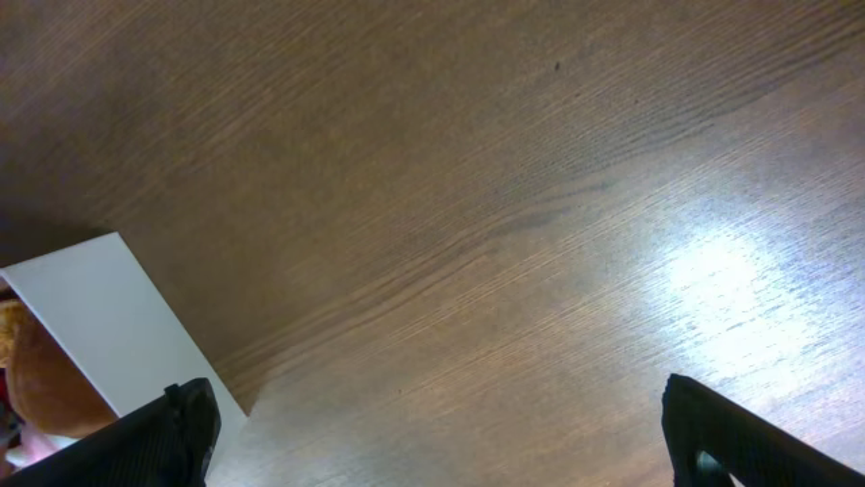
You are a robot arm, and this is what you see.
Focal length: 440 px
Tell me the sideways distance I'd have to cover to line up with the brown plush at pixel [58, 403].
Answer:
left by 26.0cm
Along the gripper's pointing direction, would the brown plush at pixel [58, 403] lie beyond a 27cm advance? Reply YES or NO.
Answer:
NO
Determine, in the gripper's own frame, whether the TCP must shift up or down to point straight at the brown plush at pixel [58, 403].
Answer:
down
